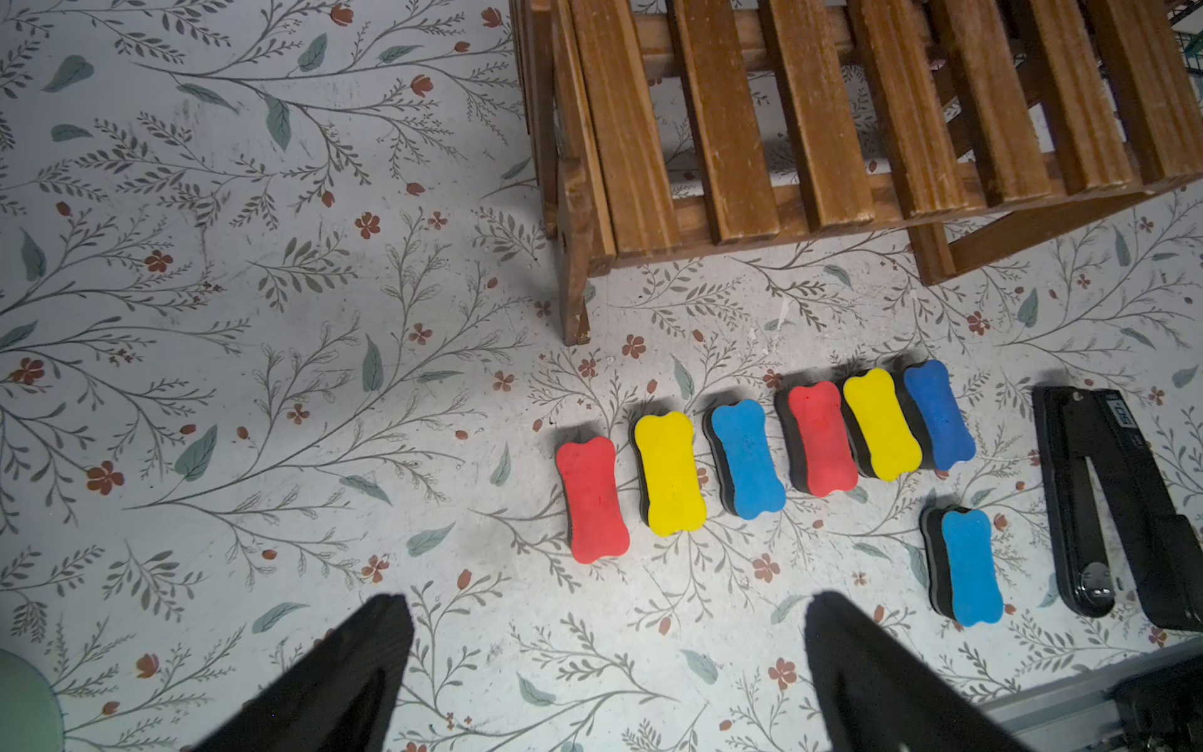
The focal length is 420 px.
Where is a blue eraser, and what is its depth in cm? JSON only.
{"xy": [929, 387], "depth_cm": 29.4}
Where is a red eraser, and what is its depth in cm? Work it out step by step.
Position in the image: (583, 460)
Edges: (567, 504), (617, 496)
Span in the image = √((617 − 567)² + (504 − 496)²) = 51 px
True span ≈ 3.1 cm
Distance = focal length × true span ÷ span in the image = 420 × 3.1 ÷ 51 = 25.5 cm
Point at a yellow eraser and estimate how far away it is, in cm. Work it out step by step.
Position in the image: (661, 434)
Edges: (645, 478), (697, 470)
Span in the image = √((697 − 645)² + (478 − 470)²) = 53 px
True span ≈ 3.4 cm
Distance = focal length × true span ÷ span in the image = 420 × 3.4 ÷ 53 = 26.9 cm
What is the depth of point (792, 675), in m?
0.280
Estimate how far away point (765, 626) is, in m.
0.281
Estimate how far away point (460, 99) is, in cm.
30.5
